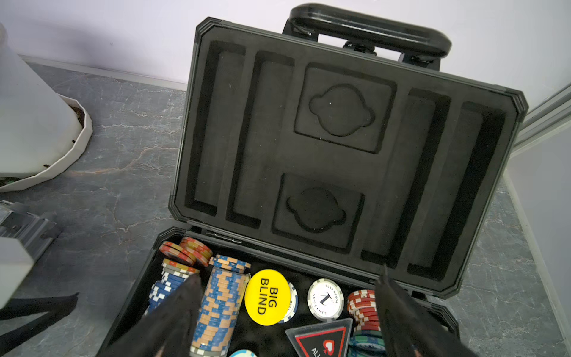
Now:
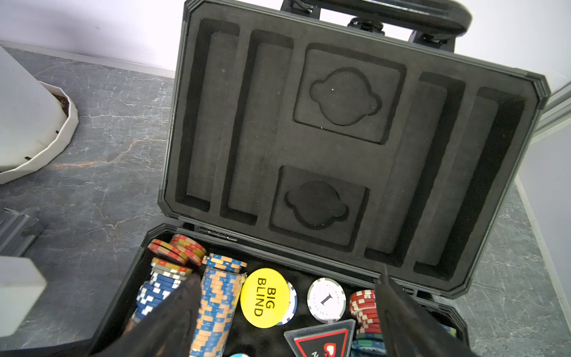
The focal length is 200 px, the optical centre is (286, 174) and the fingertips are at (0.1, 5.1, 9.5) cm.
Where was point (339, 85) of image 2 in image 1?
[336, 99]
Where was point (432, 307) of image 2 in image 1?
[426, 306]
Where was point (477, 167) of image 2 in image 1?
[465, 175]
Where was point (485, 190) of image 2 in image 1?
[472, 196]
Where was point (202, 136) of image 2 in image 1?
[210, 145]
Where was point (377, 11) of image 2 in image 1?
[367, 38]
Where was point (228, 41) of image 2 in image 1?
[235, 60]
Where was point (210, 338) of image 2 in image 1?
[217, 333]
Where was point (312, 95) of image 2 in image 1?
[311, 108]
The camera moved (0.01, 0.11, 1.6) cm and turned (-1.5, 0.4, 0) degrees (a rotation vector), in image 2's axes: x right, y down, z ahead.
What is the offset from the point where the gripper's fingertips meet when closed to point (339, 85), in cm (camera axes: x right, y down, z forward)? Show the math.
In image 1: (336, 99)
Lens distortion: small
Without the rotation = (336, 99) rotated by (1.5, -0.4, 0) degrees = (335, 93)
Shift in y = 93 − 85 = 8 px, too small to triangulate
Depth by eye ≈ 18.0 cm
Right of the camera ≈ 4.8 cm
Down from the camera ≈ -7.5 cm
From the fingertips = (right, down, depth) − fingertips = (4.8, -7.5, 18.0) − (0.1, 5.1, 9.5) = (4.7, -12.6, 8.5) cm
Between the fingers? no
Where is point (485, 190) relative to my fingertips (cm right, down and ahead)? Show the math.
In image 1: (472, 196)
Lens distortion: small
Without the rotation = (472, 196) rotated by (1.5, -0.4, 0) degrees = (469, 191)
Shift in x = 469 − 485 = -16 px
Pixels from centre = 469 − 286 = 183 px
Depth = (focal length × move right − pixels from centre × move ahead) ÷ shift = (200 × 0.01 − 183 × 1.6) ÷ (-16) = (2 − 292.8) ÷ (-16) = -290.8 ÷ (-16) = 18.2 cm
Right of the camera = (x − centre x) × depth ÷ focal length = (485 − 286) × 18.2 ÷ 200 = 18.1 cm
Down from the camera = (y − centre y) × depth ÷ focal length = (190 − 174) × 18.2 ÷ 200 = 1.5 cm
From the fingertips = (right, down, depth) − fingertips = (18.1, 1.5, 18.2) − (0.1, 5.1, 9.5) = (18.0, -3.6, 8.7) cm
Between the fingers? no
